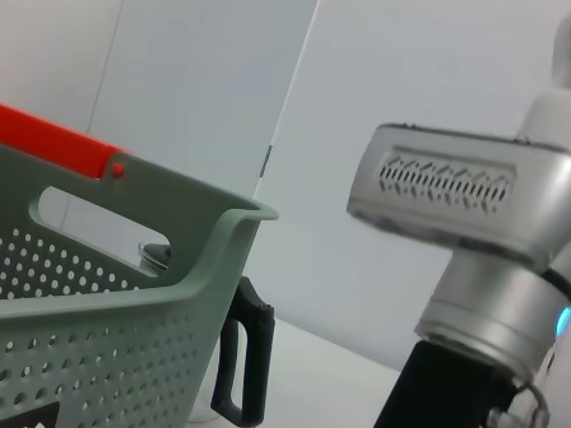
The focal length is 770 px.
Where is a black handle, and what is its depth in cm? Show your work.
Pixel: (247, 310)
Edges: (236, 425), (251, 285)
Span in the image = sqrt((251 - 236)**2 + (425 - 285)**2) = 141 px
Actual span ~ 10.4 cm
Depth = focal length * actual span / span in the image = 770 * 10.4 / 141 = 56.8 cm
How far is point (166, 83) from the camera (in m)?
0.734
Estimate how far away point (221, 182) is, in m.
0.903
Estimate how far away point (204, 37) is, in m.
0.763
